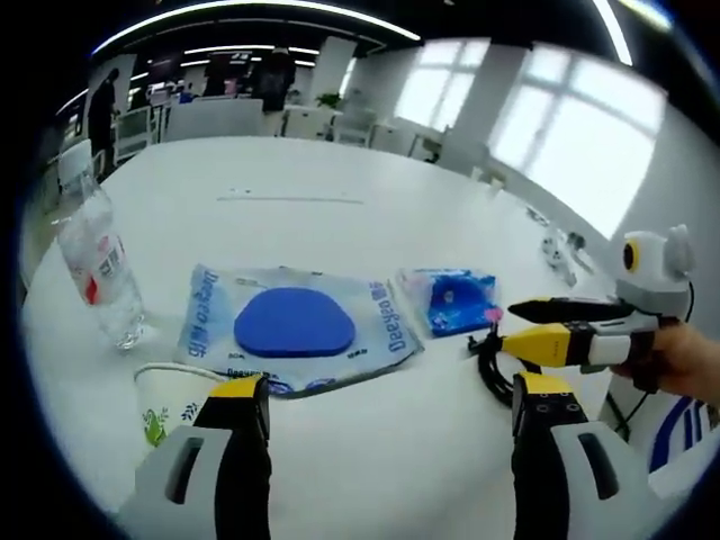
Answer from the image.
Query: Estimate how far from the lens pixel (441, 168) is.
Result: 114.4 cm
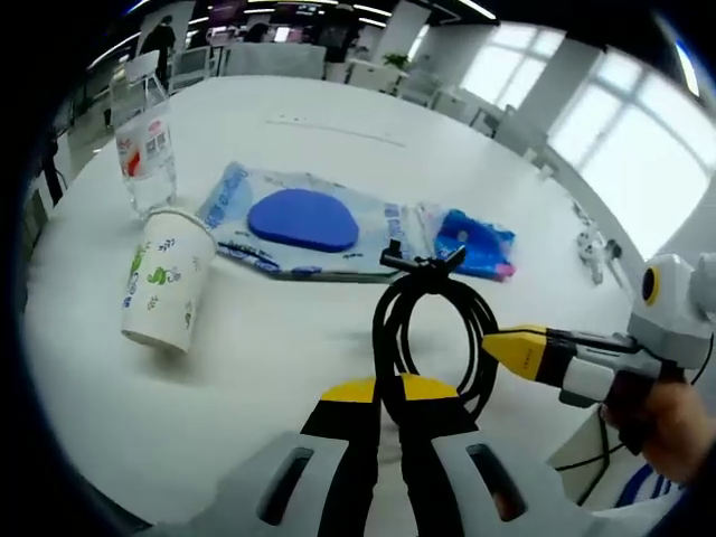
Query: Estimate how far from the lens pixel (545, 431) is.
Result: 17.4 cm
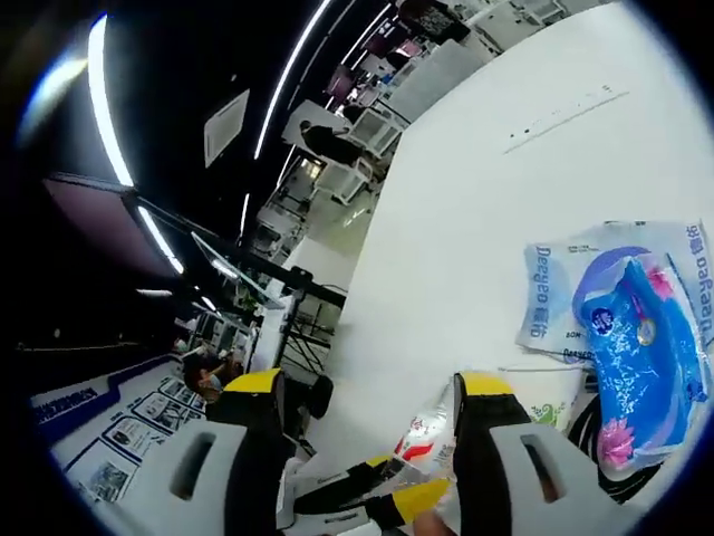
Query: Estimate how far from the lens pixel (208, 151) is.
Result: 227.6 cm
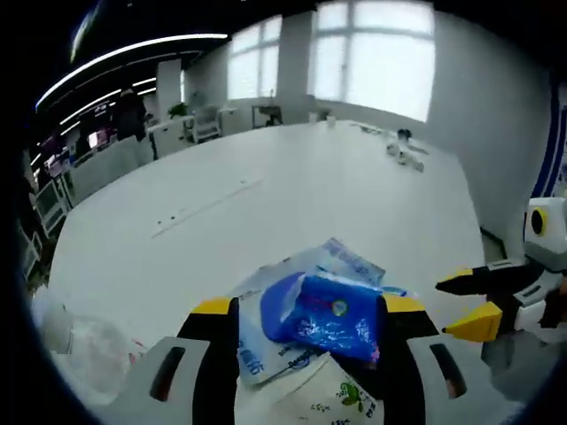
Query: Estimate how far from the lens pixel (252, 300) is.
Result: 20.2 cm
